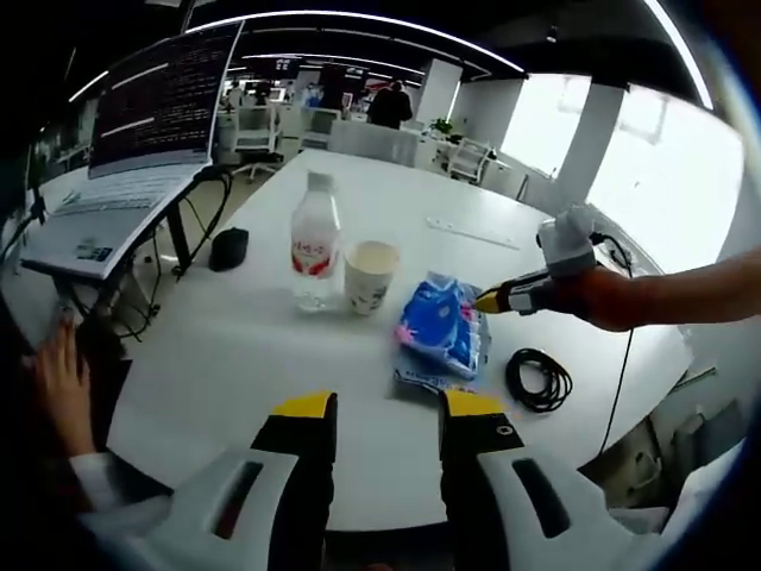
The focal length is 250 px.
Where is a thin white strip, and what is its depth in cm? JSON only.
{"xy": [471, 233], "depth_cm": 63.3}
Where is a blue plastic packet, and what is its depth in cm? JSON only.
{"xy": [444, 327], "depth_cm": 30.1}
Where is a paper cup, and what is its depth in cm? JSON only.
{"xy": [370, 274], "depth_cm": 27.2}
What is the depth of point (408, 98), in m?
2.20
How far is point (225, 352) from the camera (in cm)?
23.1
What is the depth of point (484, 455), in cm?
6.1
